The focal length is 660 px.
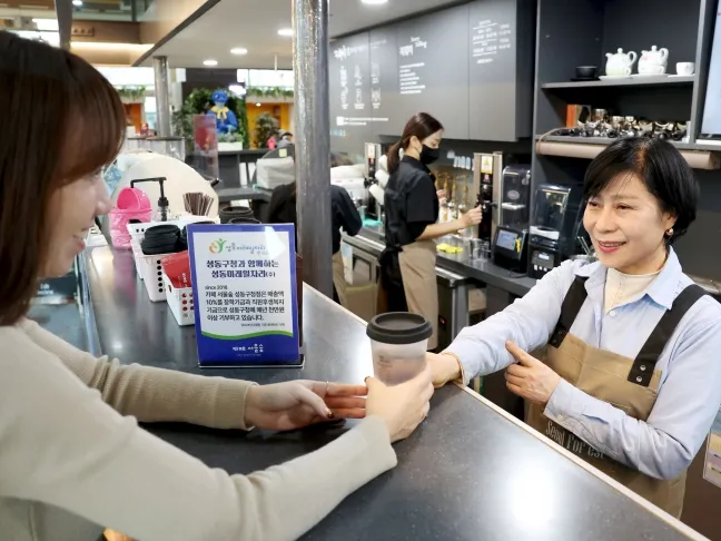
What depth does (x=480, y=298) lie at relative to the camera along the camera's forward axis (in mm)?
3925

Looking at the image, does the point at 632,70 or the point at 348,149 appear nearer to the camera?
the point at 632,70

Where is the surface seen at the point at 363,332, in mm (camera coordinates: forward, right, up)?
(1676, 7, -157)

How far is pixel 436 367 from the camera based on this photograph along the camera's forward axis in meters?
1.32

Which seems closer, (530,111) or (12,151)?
(12,151)

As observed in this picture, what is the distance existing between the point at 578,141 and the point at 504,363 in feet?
6.15

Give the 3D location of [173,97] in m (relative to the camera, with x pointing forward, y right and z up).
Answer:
(10.95, -3.12, 2.88)

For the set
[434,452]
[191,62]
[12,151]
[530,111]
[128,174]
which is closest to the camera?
[12,151]

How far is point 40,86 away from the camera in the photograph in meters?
0.67

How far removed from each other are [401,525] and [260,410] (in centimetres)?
37

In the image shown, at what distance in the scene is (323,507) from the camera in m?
0.84

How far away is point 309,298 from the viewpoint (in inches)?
79.3

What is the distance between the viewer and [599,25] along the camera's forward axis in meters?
3.47

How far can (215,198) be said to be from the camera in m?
3.27

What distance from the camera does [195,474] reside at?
72cm

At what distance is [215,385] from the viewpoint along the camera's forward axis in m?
1.17

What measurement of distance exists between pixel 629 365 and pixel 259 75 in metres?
12.1

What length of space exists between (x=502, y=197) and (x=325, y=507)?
3.18 meters

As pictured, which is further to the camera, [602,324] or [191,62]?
[191,62]

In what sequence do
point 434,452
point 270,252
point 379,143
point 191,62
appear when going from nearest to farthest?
point 434,452 → point 270,252 → point 379,143 → point 191,62

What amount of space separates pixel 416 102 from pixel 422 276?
1273mm

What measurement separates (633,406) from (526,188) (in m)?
2.30

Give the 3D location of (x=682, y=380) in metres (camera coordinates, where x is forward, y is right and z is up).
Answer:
(1.37, 0.67, -0.23)
